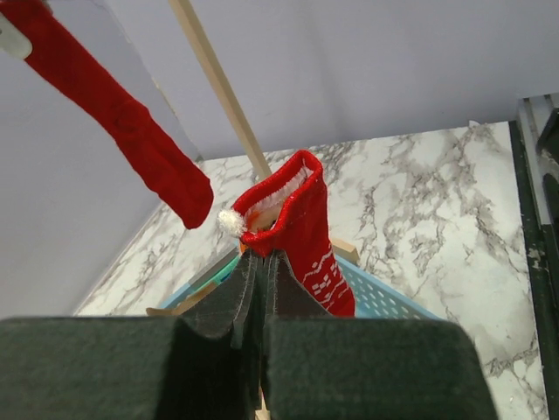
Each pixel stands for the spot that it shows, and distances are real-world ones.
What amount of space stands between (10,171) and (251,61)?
1.594ft

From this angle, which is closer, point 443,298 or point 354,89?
point 443,298

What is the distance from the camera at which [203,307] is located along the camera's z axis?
0.275 ft

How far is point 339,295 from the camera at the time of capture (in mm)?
220

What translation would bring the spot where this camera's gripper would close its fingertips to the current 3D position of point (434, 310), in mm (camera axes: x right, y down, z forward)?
(182, 91, 242)

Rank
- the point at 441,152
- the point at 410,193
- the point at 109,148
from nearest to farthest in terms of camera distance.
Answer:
the point at 410,193 < the point at 441,152 < the point at 109,148

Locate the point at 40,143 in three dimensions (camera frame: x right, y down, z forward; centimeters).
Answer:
(-43.8, -12.9, 61.2)

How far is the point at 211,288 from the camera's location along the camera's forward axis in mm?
448

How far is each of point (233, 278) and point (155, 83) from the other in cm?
86.2

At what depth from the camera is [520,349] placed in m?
0.332

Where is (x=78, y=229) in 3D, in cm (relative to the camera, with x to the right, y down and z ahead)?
(-40.2, 3.0, 66.8)

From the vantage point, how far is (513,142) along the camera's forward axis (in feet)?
1.779

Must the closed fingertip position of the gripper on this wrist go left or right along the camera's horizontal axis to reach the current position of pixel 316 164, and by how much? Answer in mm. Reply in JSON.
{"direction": "right", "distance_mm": 23}

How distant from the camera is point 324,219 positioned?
18.5cm

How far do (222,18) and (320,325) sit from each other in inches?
29.72

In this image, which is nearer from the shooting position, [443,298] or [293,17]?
[443,298]

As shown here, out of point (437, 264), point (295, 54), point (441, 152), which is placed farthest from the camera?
point (295, 54)

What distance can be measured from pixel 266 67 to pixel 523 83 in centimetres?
47.2

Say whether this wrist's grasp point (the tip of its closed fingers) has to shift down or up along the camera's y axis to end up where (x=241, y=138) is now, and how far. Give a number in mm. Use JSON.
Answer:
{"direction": "up", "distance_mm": 124}

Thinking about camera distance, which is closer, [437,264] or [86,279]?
[437,264]

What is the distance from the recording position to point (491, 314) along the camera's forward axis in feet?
1.196

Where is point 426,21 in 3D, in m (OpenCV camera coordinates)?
(0.239, -0.318, 0.560)

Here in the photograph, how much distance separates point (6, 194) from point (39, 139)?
114 millimetres

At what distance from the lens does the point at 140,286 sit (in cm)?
62.6

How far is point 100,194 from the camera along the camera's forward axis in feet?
2.335

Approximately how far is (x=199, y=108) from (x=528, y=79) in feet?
2.238

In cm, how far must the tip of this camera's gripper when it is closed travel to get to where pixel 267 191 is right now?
3.2
